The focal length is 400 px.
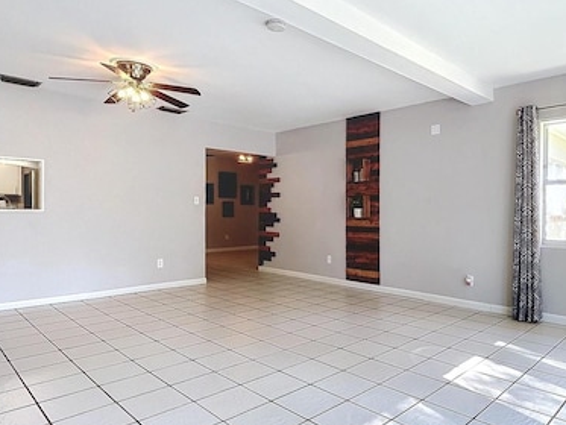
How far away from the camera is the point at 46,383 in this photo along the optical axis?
3.10m

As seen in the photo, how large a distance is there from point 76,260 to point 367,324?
3.91 m

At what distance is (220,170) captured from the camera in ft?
37.0

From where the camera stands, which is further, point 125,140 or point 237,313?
point 125,140

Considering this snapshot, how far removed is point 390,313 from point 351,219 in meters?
1.97

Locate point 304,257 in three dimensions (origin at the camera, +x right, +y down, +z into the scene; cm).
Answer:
(44, 78, 716)

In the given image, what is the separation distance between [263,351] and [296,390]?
851 mm

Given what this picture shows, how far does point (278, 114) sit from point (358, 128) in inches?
49.5

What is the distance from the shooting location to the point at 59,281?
5.68 meters

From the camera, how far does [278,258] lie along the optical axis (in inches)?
305

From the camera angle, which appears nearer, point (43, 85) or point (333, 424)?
point (333, 424)

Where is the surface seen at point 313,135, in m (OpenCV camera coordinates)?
(0.58, -1.33, 6.96)

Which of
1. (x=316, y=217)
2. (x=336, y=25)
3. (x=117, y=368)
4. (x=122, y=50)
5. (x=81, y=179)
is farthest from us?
(x=316, y=217)

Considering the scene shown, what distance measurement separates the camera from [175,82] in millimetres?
4916

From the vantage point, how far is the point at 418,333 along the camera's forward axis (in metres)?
3.84

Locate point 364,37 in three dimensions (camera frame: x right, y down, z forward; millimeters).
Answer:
(633, -1315, 2943)

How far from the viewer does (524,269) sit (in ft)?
13.3

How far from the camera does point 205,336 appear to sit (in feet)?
13.3

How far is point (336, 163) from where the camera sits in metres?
6.55

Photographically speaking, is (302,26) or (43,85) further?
(43,85)

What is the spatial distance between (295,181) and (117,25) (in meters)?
4.33

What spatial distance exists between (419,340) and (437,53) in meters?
2.70

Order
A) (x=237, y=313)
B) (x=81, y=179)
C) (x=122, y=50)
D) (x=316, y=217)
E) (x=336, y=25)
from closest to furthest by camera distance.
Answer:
(x=336, y=25)
(x=122, y=50)
(x=237, y=313)
(x=81, y=179)
(x=316, y=217)
